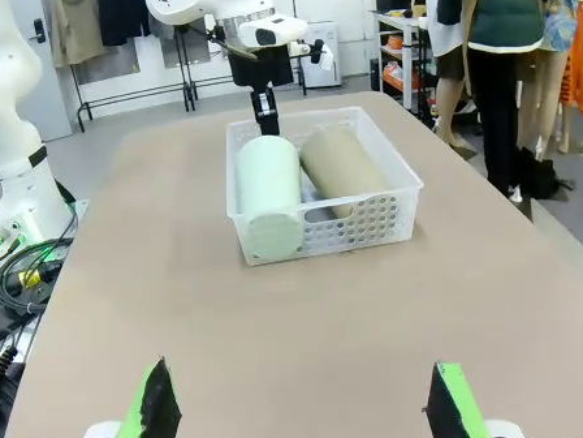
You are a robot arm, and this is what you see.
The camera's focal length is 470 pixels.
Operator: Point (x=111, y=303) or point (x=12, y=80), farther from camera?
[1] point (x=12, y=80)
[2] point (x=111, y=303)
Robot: 1
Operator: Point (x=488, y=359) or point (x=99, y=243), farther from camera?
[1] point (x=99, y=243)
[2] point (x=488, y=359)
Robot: 1
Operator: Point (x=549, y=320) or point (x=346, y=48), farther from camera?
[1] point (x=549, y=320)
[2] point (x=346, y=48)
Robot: 2
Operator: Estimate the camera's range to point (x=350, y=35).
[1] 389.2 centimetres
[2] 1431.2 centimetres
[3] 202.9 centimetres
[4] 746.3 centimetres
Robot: 1
